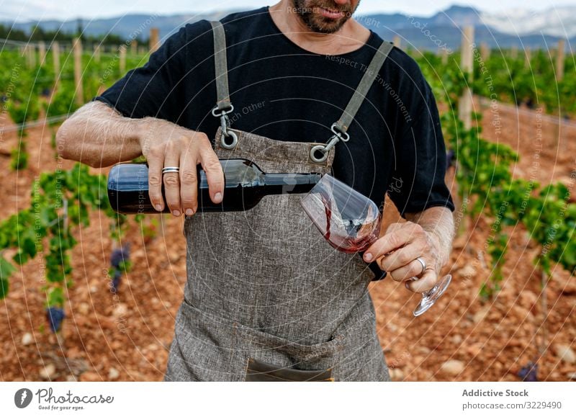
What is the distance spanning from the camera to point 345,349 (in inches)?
56.2

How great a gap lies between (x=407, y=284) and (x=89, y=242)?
3430 mm

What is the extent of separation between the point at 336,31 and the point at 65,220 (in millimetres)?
1872

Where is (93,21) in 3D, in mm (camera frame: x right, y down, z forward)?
(-530, -510, 1483)

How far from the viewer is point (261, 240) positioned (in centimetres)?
133

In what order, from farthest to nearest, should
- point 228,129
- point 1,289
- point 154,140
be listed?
point 1,289, point 228,129, point 154,140

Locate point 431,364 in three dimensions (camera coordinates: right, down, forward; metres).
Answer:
(0.77, 0.84, 2.93)

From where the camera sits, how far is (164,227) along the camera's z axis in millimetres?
4363

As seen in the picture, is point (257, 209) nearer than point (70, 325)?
Yes

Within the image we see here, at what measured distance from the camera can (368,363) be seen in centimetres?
149

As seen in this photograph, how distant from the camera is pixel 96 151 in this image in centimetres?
117

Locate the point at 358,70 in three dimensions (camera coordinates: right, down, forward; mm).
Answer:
(172, -335, 1313)

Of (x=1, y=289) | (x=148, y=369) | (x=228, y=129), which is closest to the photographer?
(x=228, y=129)

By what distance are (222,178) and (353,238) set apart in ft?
0.98

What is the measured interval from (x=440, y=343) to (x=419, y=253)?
212 cm

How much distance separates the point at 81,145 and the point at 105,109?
10 centimetres

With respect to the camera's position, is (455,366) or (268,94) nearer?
(268,94)

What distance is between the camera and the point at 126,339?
2979 millimetres

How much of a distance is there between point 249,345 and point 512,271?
9.59 ft

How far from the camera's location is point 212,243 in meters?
1.36

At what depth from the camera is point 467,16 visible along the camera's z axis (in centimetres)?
302

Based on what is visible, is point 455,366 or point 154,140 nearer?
point 154,140

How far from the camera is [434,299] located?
1.21 m
